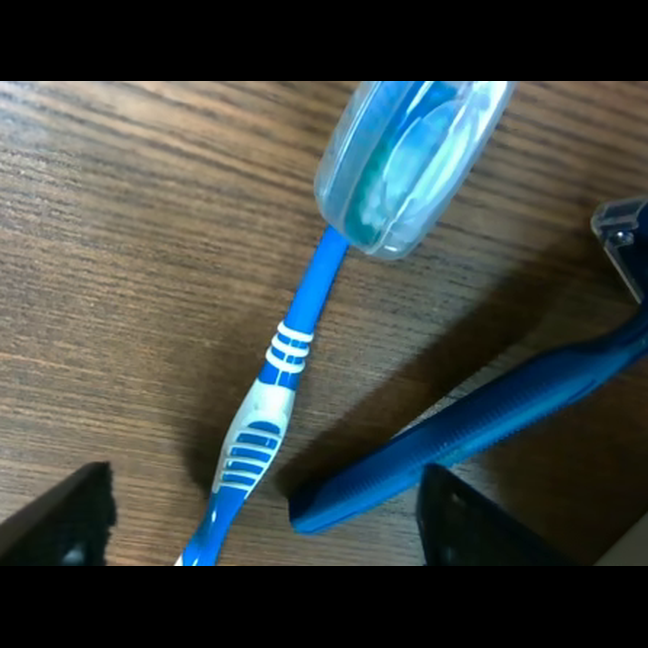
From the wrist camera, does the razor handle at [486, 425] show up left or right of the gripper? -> right
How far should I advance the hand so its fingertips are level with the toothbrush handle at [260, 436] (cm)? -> 2.3 centimetres
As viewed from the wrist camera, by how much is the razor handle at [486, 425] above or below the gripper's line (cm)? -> up 0.3 centimetres
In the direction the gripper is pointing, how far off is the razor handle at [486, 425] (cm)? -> 1.5 centimetres
